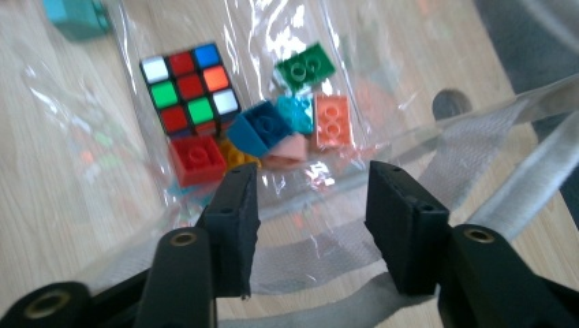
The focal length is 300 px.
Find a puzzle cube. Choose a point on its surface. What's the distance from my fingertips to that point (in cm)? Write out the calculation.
Where the fingertips would meet: at (312, 181), depth ≈ 11.2 cm
Puzzle cube: at (194, 99), depth ≈ 20.8 cm
Forward = object depth - fingertip depth = 20.8 - 11.2 = 9.6 cm
Right of the fingertips ≈ -7.5 cm
Down from the fingertips ≈ -5.2 cm
Straight-line distance = √(forward² + right² + down²) = √(9.6² + (-7.5)² + (-5.2)²) = 13.2 cm
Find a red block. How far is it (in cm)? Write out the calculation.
Location: (200, 164)
Edge pixels: (173, 164), (220, 154)
Size in the image = √((220 - 173)² + (164 - 154)²) = 48 px
Real size ≈ 3.3 cm
Depth = focal length × real size / size in the image = 300 × 3.3 / 48 = 20.6 cm
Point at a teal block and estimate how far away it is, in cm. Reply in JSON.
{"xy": [77, 17], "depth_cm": 22.8}
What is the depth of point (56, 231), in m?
0.23
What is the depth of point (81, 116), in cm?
24.4
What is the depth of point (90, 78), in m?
0.25
